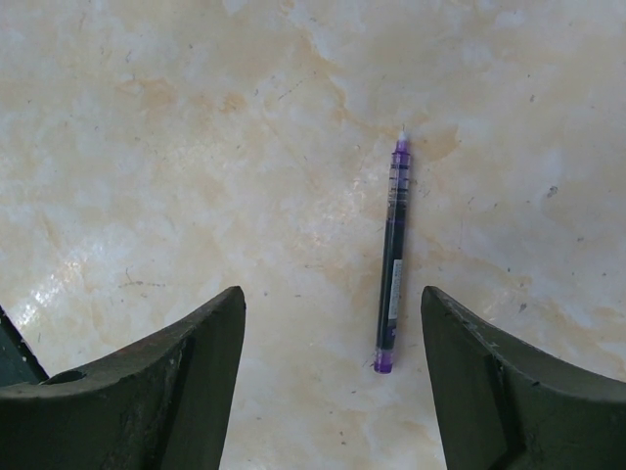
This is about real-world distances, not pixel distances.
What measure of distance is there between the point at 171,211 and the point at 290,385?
120mm

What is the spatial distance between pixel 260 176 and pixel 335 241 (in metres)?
0.05

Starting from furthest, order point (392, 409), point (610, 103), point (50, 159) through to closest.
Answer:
1. point (50, 159)
2. point (392, 409)
3. point (610, 103)

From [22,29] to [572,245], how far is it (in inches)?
13.30

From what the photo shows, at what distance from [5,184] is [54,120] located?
2.20 inches

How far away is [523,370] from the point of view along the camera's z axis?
7.6cm

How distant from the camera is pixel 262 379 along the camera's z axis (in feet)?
0.79

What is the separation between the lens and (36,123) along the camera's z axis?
0.900 ft

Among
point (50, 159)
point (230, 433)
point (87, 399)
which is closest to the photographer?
point (87, 399)

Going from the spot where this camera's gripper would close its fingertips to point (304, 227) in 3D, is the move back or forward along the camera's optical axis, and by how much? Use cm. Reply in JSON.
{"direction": "forward", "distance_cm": 7.8}

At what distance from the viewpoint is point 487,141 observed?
197mm

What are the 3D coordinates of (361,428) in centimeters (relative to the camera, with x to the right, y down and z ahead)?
(2.6, 10.4, 22.4)

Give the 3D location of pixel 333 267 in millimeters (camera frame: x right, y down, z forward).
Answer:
(11, 17, 223)

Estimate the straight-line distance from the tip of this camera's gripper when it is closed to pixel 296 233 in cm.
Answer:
8.4

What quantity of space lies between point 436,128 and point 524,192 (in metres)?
0.05

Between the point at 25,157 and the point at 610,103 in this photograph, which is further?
the point at 25,157

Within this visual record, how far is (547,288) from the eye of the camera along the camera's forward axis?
19.3 centimetres

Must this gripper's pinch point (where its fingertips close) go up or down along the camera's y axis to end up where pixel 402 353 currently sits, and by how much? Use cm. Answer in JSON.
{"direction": "down", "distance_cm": 4.0}

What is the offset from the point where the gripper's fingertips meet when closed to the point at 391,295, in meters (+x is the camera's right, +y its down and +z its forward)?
(0.032, 0.008, 0.057)

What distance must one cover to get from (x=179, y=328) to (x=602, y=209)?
7.32 inches

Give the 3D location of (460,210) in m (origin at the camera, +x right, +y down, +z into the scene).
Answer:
(0.072, -0.012, 0.202)

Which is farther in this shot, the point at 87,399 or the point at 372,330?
the point at 372,330

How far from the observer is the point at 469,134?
0.20 metres

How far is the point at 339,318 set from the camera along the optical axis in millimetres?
224

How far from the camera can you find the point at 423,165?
0.21m

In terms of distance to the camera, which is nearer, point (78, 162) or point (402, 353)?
point (402, 353)

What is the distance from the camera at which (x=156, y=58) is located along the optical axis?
9.72 inches
